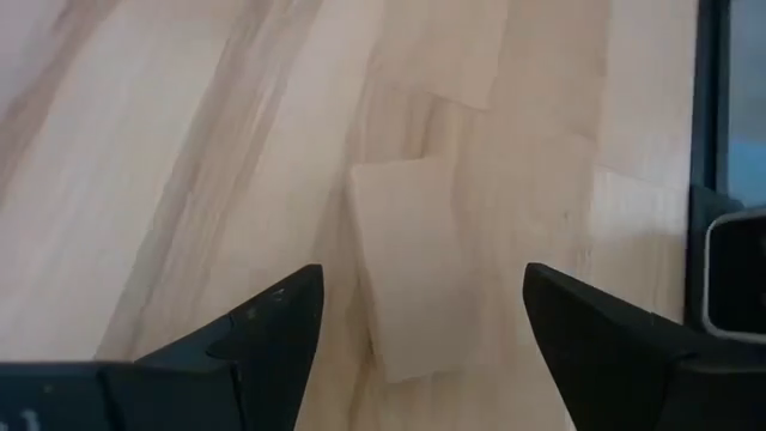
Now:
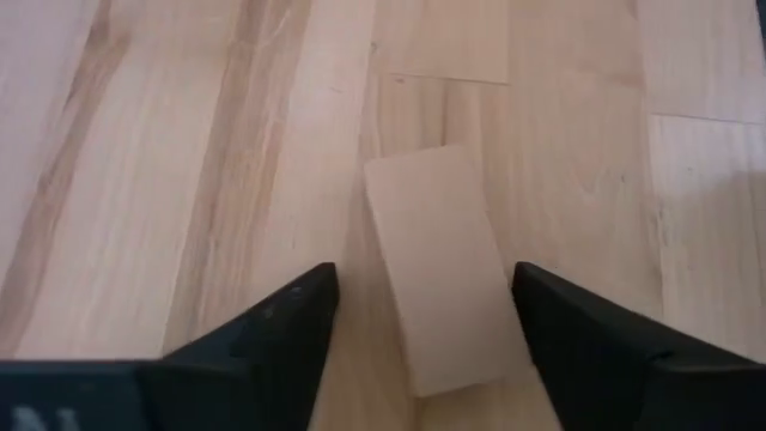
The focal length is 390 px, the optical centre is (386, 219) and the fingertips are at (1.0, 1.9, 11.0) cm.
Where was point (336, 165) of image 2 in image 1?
[322, 157]
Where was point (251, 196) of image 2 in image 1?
[235, 167]
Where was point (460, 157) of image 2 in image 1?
[437, 172]
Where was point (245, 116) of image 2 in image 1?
[241, 89]
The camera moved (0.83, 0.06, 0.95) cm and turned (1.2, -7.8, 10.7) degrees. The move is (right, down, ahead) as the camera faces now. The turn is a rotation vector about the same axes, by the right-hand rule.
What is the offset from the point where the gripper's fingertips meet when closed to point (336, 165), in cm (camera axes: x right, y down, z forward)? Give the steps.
Same point in image 1: (322, 157)
Lens distortion: small
With the camera's turn undone = (322, 157) rotated by (-1.2, 7.8, -10.7) degrees = (366, 174)
Shift in x = 366 - 336 = 30 px
Pixels from centre = 366 - 386 = -20 px
Depth = (focal length * move right - pixels from centre * move ahead) / shift = (390 * 0.83 - (-20) * 0.95) / 30 = (323.7 - (-19)) / 30 = 342.7 / 30 = 11.4 cm
Right of the camera = (x - centre x) * depth / focal length = (336 - 386) * 11.4 / 390 = -1.5 cm
Down from the camera = (y - centre y) * depth / focal length = (165 - 219) * 11.4 / 390 = -1.6 cm
Offset = (right, down, depth) - fingertips = (-1.5, -1.6, 11.4) - (1.0, 1.9, 11.0) = (-2.5, -3.5, 0.4) cm
Between the fingers? no
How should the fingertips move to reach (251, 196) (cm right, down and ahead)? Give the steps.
Same point in image 1: (235, 167)
Lens distortion: small
With the camera's turn undone = (235, 167) rotated by (-1.2, 7.8, -10.7) degrees = (287, 200)
Shift in x = 287 - 251 = 36 px
Pixels from centre = 287 - 386 = -99 px
Depth = (focal length * move right - pixels from centre * move ahead) / shift = (390 * 0.83 - (-99) * 0.95) / 36 = (323.7 - (-94.05)) / 36 = 417.75 / 36 = 11.6 cm
Right of the camera = (x - centre x) * depth / focal length = (251 - 386) * 11.6 / 390 = -4.0 cm
Down from the camera = (y - centre y) * depth / focal length = (196 - 219) * 11.6 / 390 = -0.7 cm
Offset = (right, down, depth) - fingertips = (-4.0, -0.7, 11.6) - (1.0, 1.9, 11.0) = (-5.0, -2.6, 0.6) cm
Between the fingers? no
